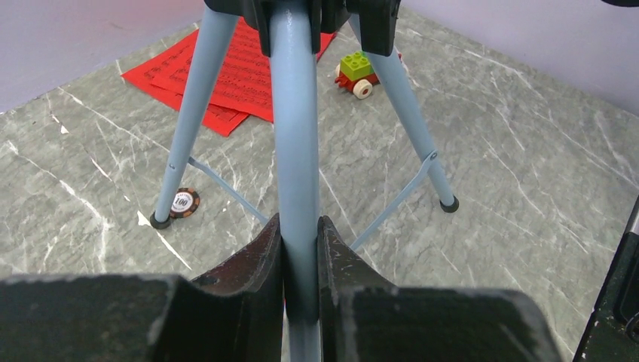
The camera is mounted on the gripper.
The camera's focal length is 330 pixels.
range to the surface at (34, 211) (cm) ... 37
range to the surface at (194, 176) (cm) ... 40
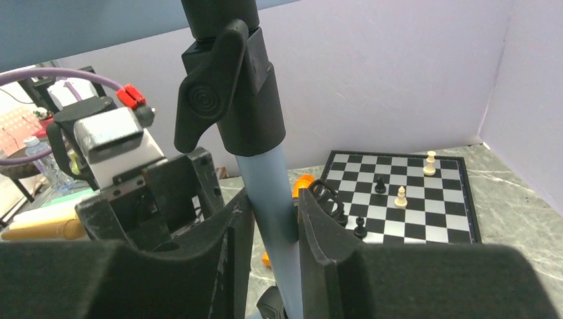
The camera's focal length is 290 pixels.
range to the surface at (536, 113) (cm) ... 57
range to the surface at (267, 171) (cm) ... 12
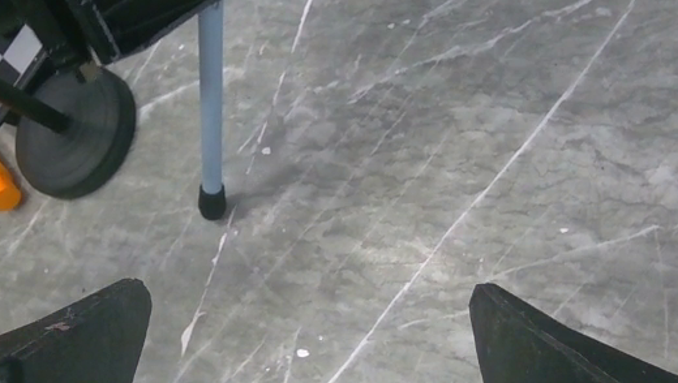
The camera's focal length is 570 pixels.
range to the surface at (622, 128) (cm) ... 32
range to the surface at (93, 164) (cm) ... 43
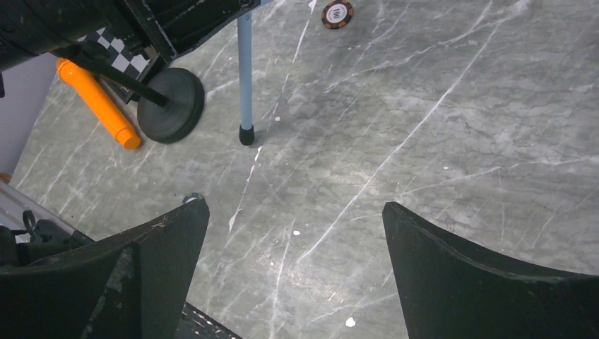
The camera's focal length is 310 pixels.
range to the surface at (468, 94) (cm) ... 31
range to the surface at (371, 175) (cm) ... 33
